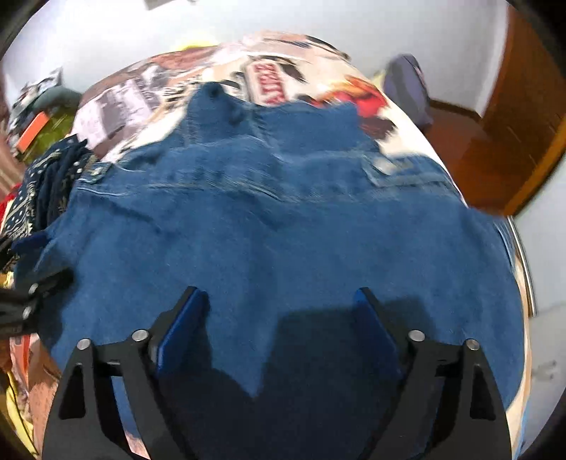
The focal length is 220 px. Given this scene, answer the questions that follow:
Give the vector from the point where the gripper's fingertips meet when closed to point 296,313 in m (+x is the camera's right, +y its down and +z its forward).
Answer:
(0.009, 0.006, -0.016)

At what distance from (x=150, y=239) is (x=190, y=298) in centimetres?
7.2

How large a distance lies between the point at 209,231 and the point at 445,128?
1.499m

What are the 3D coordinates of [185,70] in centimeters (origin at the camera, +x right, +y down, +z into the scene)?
(-22.1, -39.0, 37.5)

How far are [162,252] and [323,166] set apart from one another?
0.139m

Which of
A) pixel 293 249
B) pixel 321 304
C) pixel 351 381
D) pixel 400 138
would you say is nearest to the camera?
pixel 351 381

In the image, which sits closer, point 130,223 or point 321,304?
point 321,304

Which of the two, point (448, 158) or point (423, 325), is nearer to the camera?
point (423, 325)

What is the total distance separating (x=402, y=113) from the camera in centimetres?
29.2

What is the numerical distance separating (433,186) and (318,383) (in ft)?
0.516

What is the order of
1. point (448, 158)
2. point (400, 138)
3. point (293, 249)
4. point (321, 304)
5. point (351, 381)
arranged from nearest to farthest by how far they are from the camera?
point (351, 381) → point (321, 304) → point (293, 249) → point (400, 138) → point (448, 158)

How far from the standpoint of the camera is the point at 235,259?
12.8 centimetres

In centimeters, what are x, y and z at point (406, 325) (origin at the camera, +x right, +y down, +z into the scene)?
(7.2, 5.0, 9.9)

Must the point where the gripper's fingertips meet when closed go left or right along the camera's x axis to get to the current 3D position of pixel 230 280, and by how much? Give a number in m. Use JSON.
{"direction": "left", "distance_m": 0.028}

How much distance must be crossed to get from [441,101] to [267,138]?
1657mm

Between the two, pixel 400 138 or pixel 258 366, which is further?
pixel 400 138

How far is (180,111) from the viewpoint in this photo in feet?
0.831

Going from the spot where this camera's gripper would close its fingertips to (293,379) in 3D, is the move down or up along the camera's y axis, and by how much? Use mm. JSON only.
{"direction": "down", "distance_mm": 36}

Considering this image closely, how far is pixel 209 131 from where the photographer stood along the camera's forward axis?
177 mm

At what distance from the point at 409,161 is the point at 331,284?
11.6cm

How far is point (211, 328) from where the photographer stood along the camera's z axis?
109mm

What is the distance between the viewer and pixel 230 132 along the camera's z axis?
7.15 inches

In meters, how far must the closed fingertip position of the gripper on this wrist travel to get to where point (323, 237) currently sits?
0.046

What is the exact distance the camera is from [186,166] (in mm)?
157

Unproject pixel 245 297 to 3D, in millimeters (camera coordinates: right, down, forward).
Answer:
(-18, 34, 117)

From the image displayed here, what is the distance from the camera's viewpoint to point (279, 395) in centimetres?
8.7

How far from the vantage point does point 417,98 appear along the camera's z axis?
81.1cm
